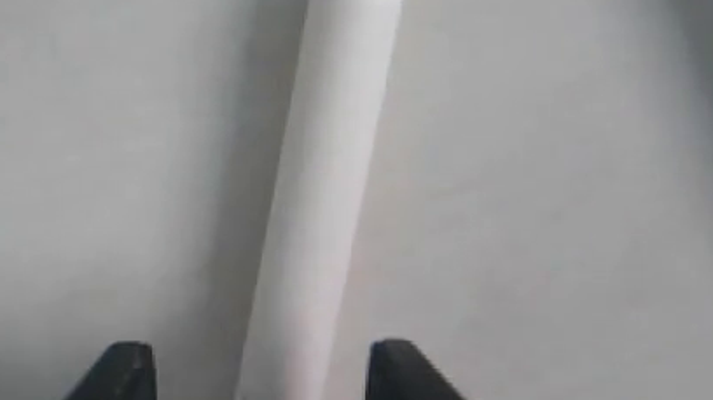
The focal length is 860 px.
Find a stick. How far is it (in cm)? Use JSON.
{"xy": [334, 165], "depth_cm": 13.8}
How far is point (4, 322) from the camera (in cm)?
16.1
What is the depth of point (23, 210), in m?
0.157
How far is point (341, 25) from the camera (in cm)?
13.6
